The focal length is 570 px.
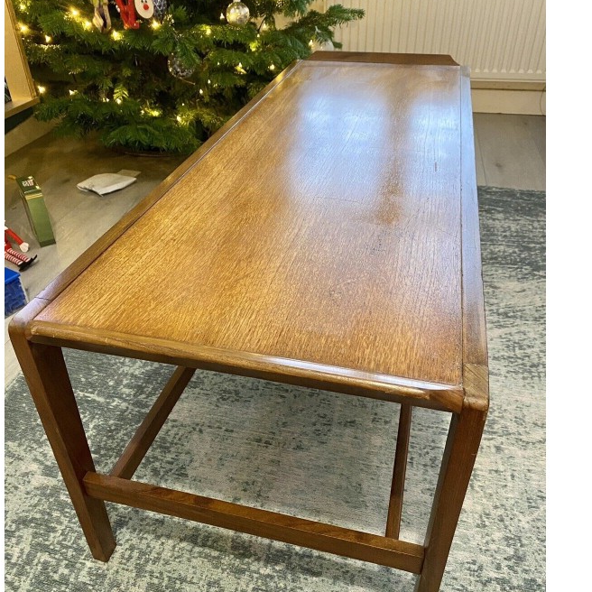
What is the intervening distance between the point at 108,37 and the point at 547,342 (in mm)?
1840

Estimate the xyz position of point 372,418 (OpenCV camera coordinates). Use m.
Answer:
(0.17, 0.27, 1.26)

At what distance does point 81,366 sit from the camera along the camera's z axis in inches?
55.5

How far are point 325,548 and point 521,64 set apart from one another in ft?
9.31

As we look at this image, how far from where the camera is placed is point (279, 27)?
2.88m

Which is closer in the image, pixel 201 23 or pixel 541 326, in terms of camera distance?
pixel 541 326

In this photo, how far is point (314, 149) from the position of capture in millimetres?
1206

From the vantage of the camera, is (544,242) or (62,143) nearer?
(544,242)

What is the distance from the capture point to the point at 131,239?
89 cm

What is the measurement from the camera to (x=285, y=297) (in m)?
0.76

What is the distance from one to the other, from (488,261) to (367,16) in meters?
1.75

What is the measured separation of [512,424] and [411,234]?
23.5 inches

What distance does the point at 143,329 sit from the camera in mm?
696

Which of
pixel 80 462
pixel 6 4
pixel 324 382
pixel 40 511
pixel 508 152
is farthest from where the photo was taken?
pixel 508 152

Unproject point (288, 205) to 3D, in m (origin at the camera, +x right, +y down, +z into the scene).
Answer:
(-0.01, -0.16, 0.99)

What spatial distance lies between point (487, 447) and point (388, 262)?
23.3 inches

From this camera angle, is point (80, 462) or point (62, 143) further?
point (62, 143)

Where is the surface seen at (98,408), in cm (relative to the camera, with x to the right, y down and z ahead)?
(-46, 26, 130)

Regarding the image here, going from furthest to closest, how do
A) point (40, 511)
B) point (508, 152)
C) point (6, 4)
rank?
point (508, 152) > point (6, 4) > point (40, 511)

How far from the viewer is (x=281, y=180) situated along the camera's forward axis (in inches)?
42.5

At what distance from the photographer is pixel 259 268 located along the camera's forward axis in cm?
82

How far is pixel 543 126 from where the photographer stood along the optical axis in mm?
2952

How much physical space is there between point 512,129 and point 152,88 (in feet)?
5.87
